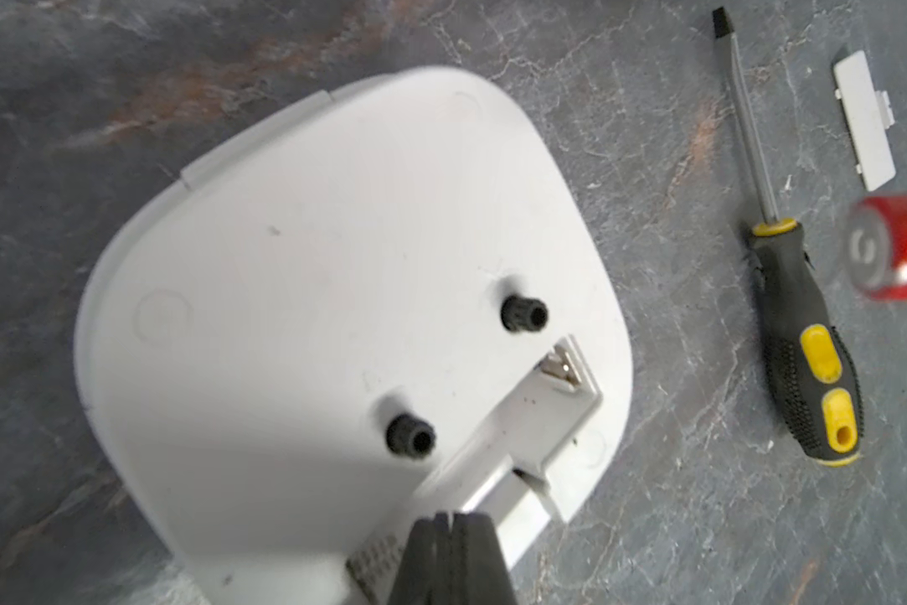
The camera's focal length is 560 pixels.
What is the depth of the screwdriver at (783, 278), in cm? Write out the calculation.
True size ~ 15.1 cm
Opposite edges: (713, 25), (835, 465)
Size in pixels = sqrt((835 - 713)**2 + (465 - 25)**2) = 457 px
Depth = focal length * true size / size in pixels = 560 * 15.1 / 457 = 18.5 cm
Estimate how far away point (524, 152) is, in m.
0.116
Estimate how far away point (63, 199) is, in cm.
10.3
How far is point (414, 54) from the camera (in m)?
0.140
